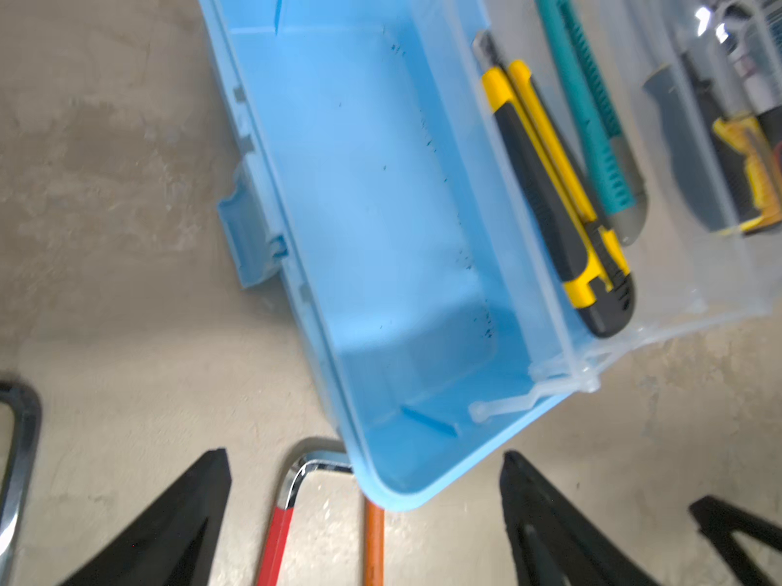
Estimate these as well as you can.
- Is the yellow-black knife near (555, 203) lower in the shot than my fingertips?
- no
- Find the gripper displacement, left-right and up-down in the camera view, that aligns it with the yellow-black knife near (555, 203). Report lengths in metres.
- 0.100 m to the right / 0.047 m up
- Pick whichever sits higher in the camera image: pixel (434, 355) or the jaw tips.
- pixel (434, 355)
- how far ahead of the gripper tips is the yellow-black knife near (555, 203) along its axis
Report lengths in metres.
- 0.102 m
